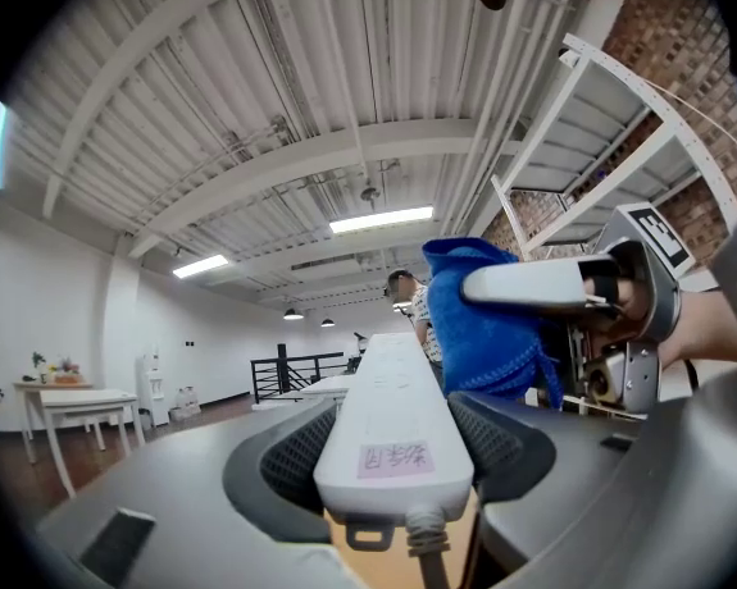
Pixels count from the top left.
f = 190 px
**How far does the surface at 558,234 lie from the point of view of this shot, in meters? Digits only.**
0.717

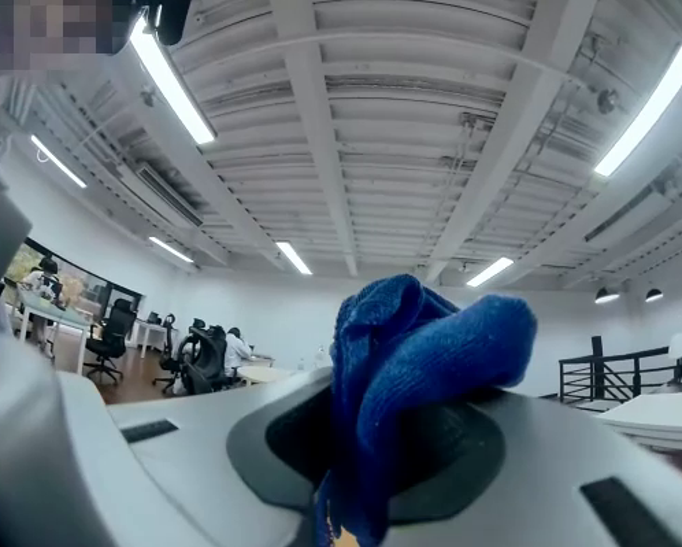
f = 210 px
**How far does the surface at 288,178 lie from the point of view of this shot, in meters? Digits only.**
2.393

